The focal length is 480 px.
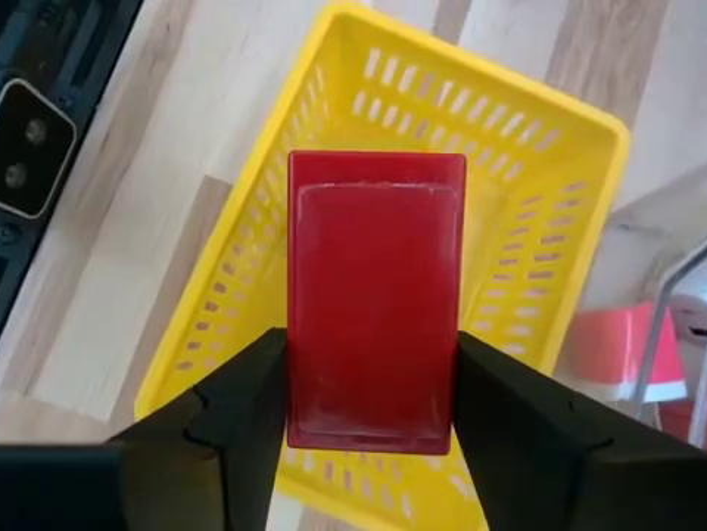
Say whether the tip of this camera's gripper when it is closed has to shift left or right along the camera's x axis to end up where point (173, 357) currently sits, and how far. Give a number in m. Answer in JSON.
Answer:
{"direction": "left", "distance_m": 0.058}

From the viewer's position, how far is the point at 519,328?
0.563 feet

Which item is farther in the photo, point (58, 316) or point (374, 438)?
point (58, 316)

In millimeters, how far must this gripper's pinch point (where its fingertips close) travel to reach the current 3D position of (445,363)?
21

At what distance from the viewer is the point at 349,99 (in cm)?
19.6

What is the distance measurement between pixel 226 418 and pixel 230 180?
158mm

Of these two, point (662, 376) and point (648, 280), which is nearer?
point (662, 376)

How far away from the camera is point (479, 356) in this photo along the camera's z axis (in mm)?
91

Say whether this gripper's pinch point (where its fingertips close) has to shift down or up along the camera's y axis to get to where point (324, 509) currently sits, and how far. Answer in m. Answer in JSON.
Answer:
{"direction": "down", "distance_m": 0.053}

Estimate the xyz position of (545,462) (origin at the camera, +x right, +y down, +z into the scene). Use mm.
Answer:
(26, 27, 67)

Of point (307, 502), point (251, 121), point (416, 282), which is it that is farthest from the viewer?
point (251, 121)

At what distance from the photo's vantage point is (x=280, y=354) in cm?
9.0

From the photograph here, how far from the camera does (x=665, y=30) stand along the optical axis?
241mm

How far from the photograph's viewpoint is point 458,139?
7.78 inches

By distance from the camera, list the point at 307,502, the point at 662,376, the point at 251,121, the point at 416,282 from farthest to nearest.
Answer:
the point at 251,121 → the point at 662,376 → the point at 307,502 → the point at 416,282

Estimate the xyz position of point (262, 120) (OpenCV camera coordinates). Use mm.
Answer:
(-41, -65, 211)

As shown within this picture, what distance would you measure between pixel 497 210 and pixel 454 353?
13.1 centimetres

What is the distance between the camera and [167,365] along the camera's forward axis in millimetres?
139

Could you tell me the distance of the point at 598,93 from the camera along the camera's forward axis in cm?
23.2

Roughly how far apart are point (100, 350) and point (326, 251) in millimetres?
147

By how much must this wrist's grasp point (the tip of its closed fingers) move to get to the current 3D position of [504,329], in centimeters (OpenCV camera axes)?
(5.2, 0.5, 7.1)

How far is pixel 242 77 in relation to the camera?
212 millimetres

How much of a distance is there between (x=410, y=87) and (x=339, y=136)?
4.2 centimetres

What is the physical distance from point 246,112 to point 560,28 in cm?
15.4

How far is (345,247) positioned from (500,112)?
0.373ft

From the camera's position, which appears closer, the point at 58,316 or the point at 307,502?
the point at 307,502

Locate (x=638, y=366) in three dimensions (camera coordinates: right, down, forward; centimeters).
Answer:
(10.6, 3.8, 18.3)
